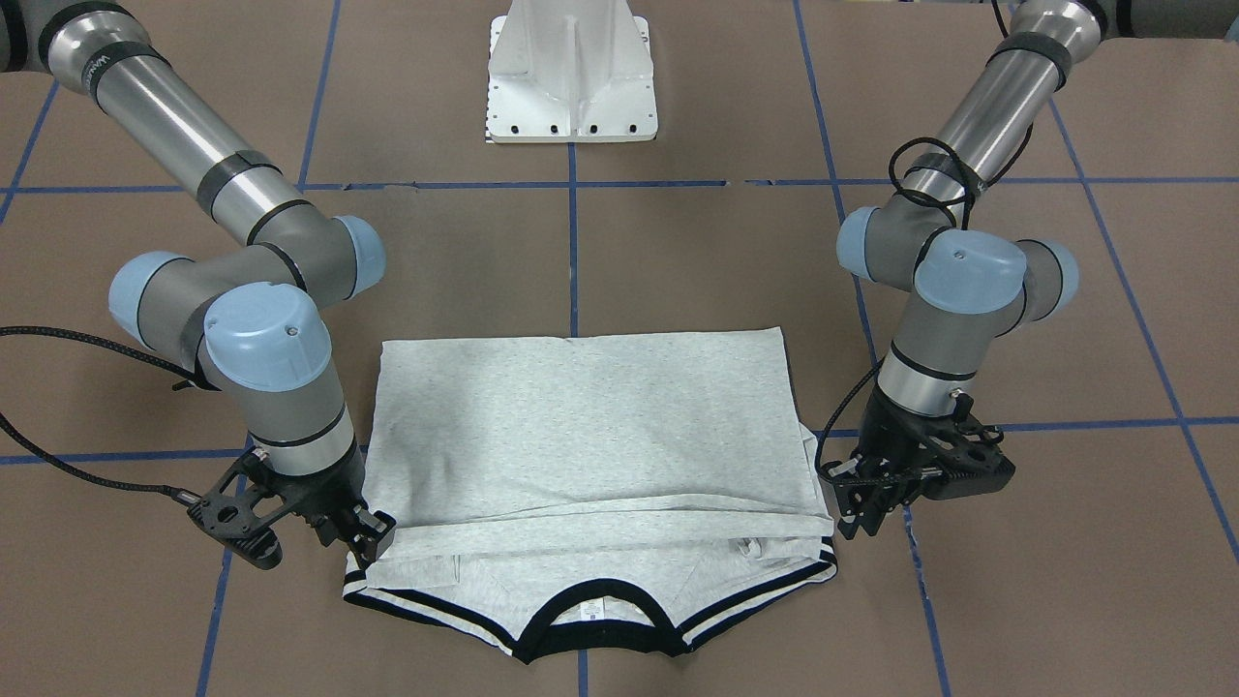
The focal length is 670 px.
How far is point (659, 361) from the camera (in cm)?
87.5
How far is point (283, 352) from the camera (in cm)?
46.5
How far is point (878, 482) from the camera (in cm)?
65.1
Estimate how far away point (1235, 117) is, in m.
1.128
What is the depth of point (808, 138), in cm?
106.2
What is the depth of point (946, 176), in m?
0.691
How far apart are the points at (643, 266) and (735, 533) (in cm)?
39.0
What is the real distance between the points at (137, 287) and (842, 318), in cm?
79.3
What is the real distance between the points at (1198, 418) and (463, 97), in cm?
114.4
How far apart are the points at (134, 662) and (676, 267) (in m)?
0.786
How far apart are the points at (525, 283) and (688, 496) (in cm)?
36.6
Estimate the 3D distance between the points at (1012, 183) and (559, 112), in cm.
70.9
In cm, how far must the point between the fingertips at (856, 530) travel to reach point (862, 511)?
4.6
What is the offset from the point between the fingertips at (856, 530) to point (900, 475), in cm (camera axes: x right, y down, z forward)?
2.2, -7.1, -6.1
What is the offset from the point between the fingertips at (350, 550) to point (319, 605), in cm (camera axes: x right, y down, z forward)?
-5.1, 7.4, 4.1
